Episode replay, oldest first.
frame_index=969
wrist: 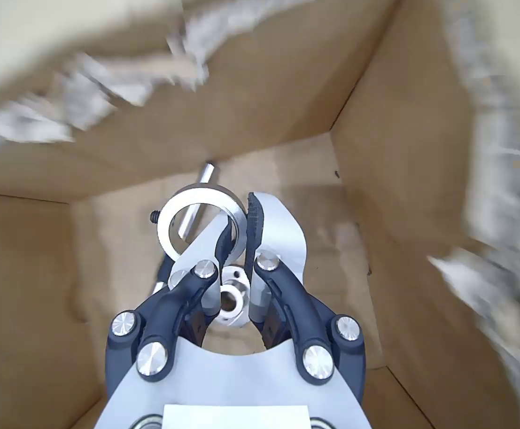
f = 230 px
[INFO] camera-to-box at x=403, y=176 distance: 127 millimetres.
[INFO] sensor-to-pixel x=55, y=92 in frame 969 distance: 84 millimetres.
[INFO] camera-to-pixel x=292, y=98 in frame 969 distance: 145 millimetres.
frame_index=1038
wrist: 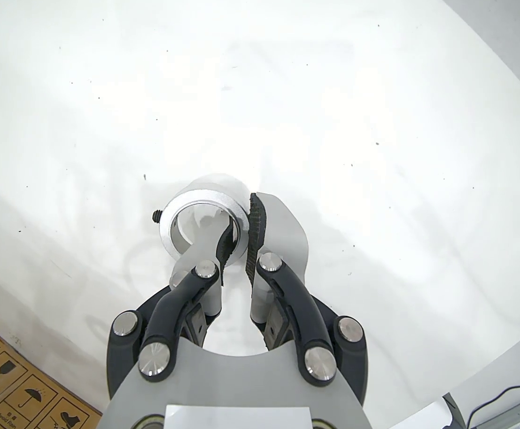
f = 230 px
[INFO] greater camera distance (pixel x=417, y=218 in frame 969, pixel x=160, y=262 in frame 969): Pixel x=160, y=262 in frame 969.
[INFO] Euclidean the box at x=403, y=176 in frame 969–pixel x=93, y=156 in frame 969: 202 millimetres.
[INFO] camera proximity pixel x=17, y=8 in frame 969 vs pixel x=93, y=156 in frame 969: Pixel x=17, y=8 in frame 969.
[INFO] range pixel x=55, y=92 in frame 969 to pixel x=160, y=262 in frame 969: 173 millimetres.
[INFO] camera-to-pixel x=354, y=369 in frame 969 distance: 71 millimetres.
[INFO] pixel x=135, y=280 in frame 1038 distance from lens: 157 millimetres.
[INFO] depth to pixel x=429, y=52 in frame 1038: 108 millimetres.
